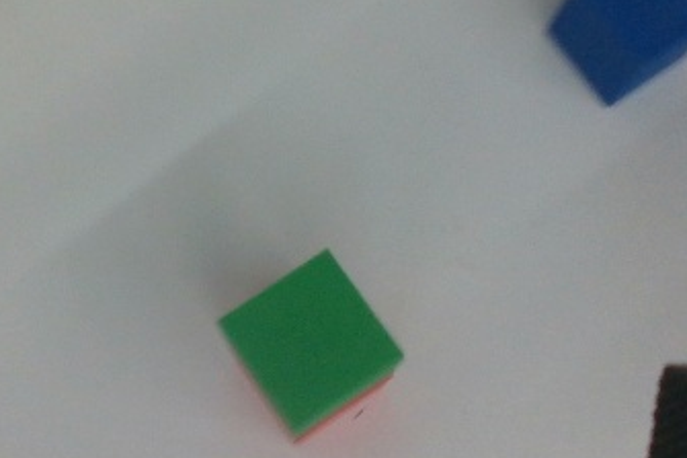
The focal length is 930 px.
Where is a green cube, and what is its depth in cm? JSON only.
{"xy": [318, 352], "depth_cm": 31.8}
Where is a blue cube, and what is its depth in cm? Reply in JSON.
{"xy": [642, 7], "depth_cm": 41.2}
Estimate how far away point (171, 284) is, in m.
0.439
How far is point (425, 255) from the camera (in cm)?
43.9
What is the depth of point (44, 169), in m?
0.456
